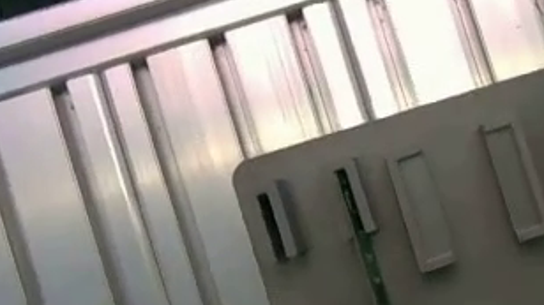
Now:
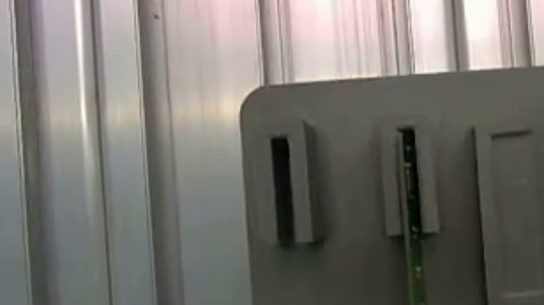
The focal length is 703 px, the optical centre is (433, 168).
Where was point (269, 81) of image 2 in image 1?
[245, 155]
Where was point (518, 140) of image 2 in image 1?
[414, 158]
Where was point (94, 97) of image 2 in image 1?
[132, 192]
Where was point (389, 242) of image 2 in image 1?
[346, 243]
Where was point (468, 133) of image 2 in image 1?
[382, 162]
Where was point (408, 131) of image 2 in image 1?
[342, 171]
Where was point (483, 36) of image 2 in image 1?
[379, 92]
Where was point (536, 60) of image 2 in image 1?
[418, 101]
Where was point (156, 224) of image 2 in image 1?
[193, 266]
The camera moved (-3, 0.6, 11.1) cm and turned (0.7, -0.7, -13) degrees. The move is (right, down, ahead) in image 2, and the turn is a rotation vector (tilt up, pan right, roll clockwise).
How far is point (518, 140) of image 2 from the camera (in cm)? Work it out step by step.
Match in image 1: (414, 158)
Lens distortion: small
With the camera's turn undone = (414, 158) rotated by (-0.7, 0.7, 13) degrees = (424, 163)
Shift in x = 424 - 518 = -94 px
Pixels from centre = 424 - 433 = -9 px
Depth = (focal length * move right - pixels from centre * move ahead) / shift = (703 * (-3) - (-9) * 11.1) / (-94) = (-2109 - (-99.9)) / (-94) = -2009.1 / (-94) = 21.4 cm
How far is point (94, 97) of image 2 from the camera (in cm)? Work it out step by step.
Match in image 1: (132, 192)
Lens distortion: small
With the camera's turn undone = (132, 192) rotated by (-0.7, 0.7, 13) degrees = (143, 133)
Shift in x = 143 - 94 = 49 px
Pixels from centre = 143 - 433 = -290 px
Depth = (focal length * move right - pixels from centre * move ahead) / shift = (703 * (-3) - (-290) * 11.1) / 49 = (-2109 - (-3219)) / 49 = 1110 / 49 = 22.7 cm
